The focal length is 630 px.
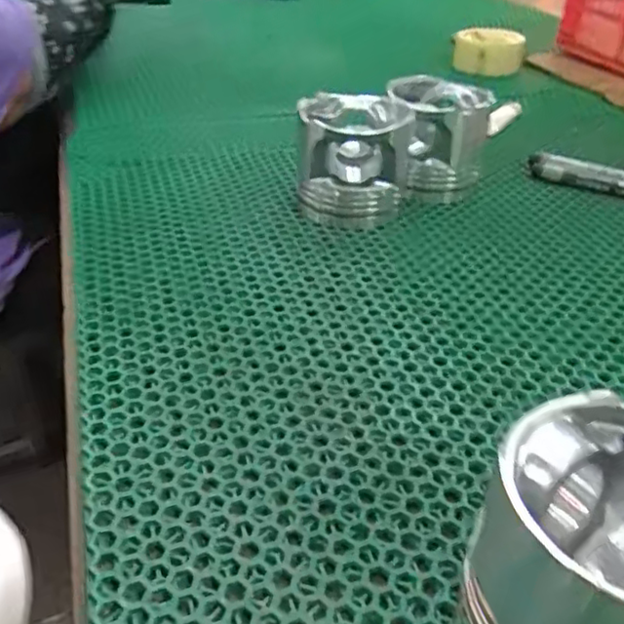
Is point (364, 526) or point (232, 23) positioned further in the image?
point (232, 23)

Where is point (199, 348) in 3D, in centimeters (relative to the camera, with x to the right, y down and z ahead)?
(-7.2, 2.3, 40.7)

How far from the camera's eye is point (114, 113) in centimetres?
73.4

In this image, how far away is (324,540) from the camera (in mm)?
298

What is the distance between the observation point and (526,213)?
1.863ft

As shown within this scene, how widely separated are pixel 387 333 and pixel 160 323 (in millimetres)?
153

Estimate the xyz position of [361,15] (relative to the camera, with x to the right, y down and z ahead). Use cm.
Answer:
(10.1, -60.7, 129.5)

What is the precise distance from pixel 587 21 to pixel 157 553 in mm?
989

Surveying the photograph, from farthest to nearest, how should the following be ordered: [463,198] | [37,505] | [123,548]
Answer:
1. [37,505]
2. [463,198]
3. [123,548]

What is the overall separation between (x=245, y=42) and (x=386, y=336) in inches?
42.55

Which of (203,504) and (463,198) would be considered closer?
(203,504)

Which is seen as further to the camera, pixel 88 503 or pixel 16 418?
pixel 16 418

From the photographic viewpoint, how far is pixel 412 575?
284mm

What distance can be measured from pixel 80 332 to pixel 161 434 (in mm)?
110

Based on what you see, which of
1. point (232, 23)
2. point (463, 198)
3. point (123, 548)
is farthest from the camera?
point (232, 23)

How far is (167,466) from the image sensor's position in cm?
33.1

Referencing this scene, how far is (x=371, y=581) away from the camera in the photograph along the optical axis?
282 mm

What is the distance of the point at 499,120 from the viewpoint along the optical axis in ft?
2.517

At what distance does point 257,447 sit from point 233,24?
1177mm

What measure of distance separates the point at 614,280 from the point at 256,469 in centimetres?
31.9

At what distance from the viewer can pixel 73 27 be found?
69.8 cm

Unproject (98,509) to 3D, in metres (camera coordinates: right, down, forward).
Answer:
(-0.103, 0.096, 0.307)

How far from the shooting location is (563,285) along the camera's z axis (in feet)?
1.564
